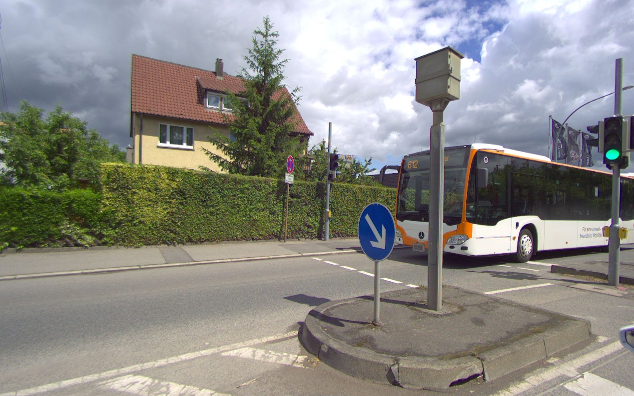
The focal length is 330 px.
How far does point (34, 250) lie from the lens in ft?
25.6

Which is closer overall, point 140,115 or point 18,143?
point 18,143

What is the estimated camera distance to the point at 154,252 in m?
8.17

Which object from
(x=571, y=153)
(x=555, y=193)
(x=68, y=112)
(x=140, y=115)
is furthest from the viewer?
(x=571, y=153)

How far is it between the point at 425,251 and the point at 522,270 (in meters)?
4.78

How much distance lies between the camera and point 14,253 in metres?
7.52

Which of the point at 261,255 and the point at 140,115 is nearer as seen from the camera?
the point at 261,255

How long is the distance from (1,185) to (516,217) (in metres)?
12.8

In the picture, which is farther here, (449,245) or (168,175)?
(168,175)

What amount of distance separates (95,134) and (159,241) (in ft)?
11.9

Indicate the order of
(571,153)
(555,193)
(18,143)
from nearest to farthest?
(18,143)
(555,193)
(571,153)

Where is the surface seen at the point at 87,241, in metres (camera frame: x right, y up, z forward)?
(-6.05, -1.04, 8.46)

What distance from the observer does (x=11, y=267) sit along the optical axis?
6.40m

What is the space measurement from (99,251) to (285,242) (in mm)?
5124

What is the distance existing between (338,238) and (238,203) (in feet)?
12.8

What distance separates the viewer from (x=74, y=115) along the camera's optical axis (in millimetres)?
9462

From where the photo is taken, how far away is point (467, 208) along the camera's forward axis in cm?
797

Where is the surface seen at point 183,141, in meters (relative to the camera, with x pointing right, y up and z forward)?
(-9.09, 3.77, 21.65)

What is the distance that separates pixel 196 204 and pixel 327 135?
516 centimetres

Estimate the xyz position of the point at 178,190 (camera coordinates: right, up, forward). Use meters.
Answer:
(-4.18, 0.28, 9.62)

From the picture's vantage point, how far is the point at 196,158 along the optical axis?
22.0 meters

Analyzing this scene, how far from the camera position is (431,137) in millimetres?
4012

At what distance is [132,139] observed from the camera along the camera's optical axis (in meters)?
23.0
